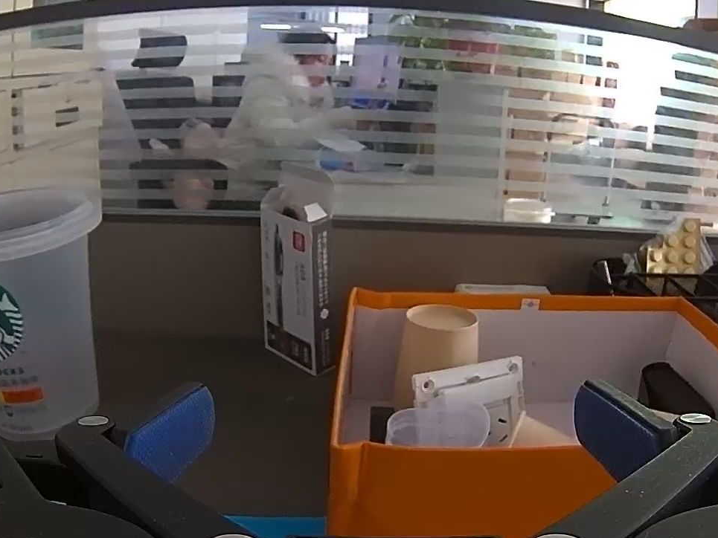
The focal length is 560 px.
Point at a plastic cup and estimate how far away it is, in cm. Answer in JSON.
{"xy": [459, 424], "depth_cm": 31.0}
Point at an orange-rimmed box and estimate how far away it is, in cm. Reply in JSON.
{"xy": [385, 491], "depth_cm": 25.1}
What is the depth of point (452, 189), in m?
0.522
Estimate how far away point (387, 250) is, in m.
0.529
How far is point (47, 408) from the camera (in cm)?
35.2
